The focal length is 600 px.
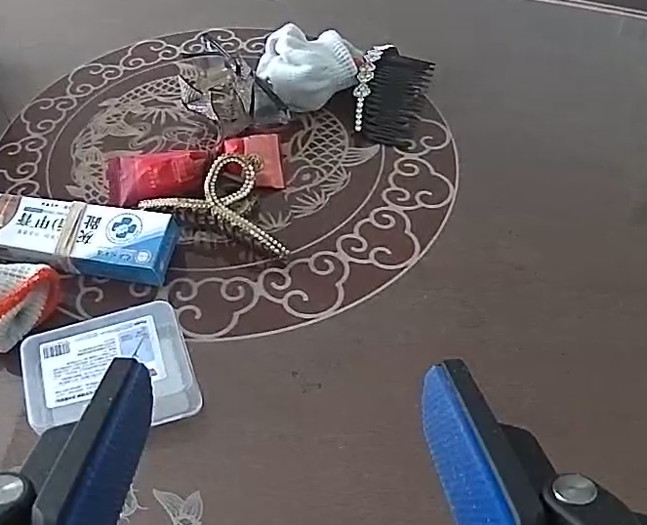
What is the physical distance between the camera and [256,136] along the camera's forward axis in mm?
412

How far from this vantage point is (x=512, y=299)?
0.360 metres

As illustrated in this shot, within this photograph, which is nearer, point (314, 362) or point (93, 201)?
point (314, 362)

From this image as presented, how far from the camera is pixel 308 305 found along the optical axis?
0.355 m

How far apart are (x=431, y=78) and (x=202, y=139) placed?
0.203 m

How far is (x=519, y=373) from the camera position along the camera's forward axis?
1.080 ft

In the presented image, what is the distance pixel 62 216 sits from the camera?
35.9 cm

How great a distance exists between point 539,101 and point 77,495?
1.606 ft

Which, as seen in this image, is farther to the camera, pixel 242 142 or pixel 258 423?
pixel 242 142

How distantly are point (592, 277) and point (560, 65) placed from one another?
249 millimetres

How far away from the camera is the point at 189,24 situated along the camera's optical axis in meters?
0.547

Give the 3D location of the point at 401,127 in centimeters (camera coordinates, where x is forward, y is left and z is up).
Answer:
(43.5, -5.9, 9.9)

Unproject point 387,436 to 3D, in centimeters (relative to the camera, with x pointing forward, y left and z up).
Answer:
(30.7, -3.4, -9.2)

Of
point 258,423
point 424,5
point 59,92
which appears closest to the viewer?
point 258,423

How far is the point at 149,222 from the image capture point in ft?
1.164

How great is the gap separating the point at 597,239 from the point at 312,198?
0.663 ft

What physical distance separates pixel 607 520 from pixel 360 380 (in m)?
0.254

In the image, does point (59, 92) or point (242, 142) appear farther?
point (59, 92)

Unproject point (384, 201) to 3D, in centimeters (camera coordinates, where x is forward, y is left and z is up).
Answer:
(40.6, -4.1, 4.1)

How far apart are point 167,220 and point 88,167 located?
0.116m

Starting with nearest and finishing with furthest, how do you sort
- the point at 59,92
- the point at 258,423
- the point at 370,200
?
the point at 258,423 < the point at 370,200 < the point at 59,92

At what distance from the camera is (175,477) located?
28.9cm

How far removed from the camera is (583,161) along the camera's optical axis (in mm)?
437
